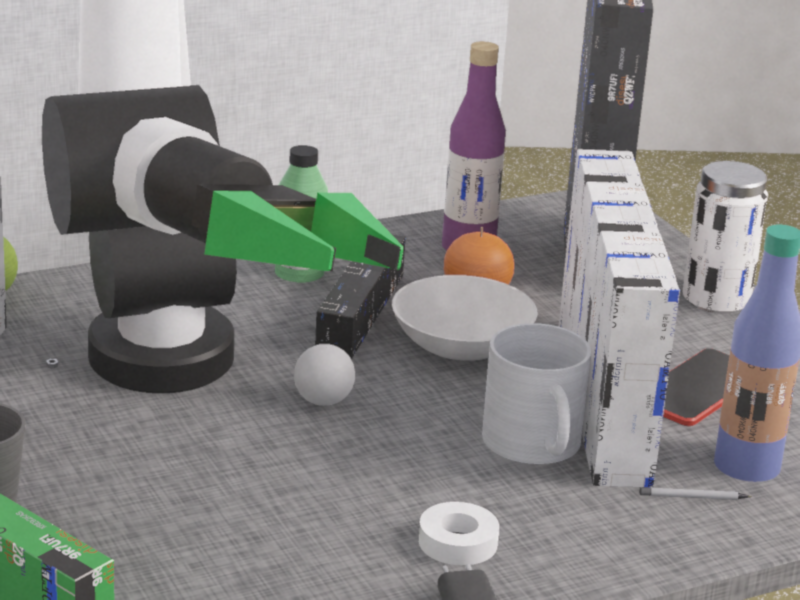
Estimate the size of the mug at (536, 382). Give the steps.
Actual size ≈ 13.0 cm
Edges: (527, 462), (543, 324)
Apparent size = sqrt((543 - 527)^2 + (462 - 324)^2) = 139 px
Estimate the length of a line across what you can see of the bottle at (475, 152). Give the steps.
Actual size ≈ 20.8 cm
Edges: (469, 232), (485, 41)
Apparent size = sqrt((485 - 469)^2 + (232 - 41)^2) = 192 px
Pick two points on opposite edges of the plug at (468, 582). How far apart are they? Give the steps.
Actual size ≈ 4.0 cm
Edges: (438, 582), (489, 582)
Apparent size = 489 - 438 = 51 px
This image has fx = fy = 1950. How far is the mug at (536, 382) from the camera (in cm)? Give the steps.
Depth = focal length * actual size / apparent size = 1950 * 13.0 / 139 = 182.4 cm
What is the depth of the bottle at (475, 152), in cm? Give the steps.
Depth = focal length * actual size / apparent size = 1950 * 20.8 / 192 = 211.2 cm
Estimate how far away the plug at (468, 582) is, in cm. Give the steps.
Depth = focal length * actual size / apparent size = 1950 * 4.0 / 51 = 152.9 cm
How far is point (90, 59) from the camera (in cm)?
153.8
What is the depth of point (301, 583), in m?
1.556
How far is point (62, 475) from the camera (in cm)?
167.9
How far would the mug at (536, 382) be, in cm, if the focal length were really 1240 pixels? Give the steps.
Depth = focal length * actual size / apparent size = 1240 * 13.0 / 139 = 116.0 cm
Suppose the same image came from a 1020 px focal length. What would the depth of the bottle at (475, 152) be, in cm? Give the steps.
Depth = focal length * actual size / apparent size = 1020 * 20.8 / 192 = 110.5 cm
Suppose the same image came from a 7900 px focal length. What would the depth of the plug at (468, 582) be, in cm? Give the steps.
Depth = focal length * actual size / apparent size = 7900 * 4.0 / 51 = 619.6 cm
